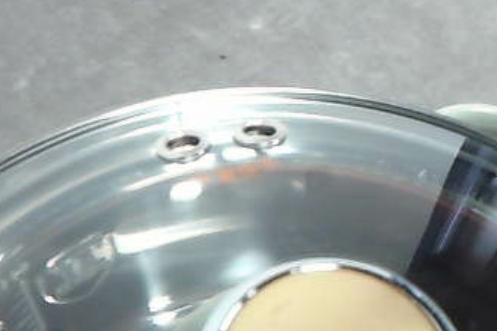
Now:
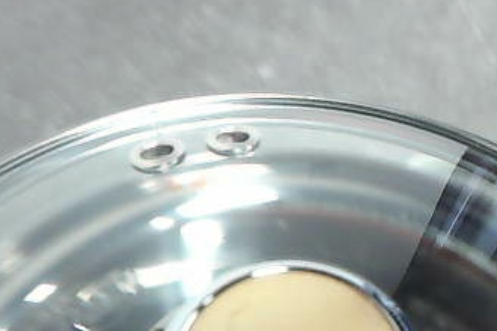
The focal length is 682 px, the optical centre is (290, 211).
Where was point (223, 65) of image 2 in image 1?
[212, 18]
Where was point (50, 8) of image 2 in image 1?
out of view
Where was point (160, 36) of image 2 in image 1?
out of view
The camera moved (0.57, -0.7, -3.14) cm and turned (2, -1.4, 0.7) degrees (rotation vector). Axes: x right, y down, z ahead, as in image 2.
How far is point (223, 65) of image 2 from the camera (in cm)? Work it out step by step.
In image 1: (212, 18)
Lens distortion: small
With the camera's turn undone = (212, 18) rotated by (-2, 1.4, -0.7) degrees = (227, 45)
Disparity in y = 45 − 65 = -20 px
Pixels from centre = 45 − 211 = -166 px
Depth = (focal length × move down − pixels from centre × move ahead) / disparity = (682 × (-0.7) − (-166) × (-3.14)) / (-20) = (-477.4 − 521.24) / (-20) = -998.64 / (-20) = 49.9 cm
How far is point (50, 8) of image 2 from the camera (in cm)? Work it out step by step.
In image 1: out of view, so can't triangulate
Depth ≈ 52.9 cm
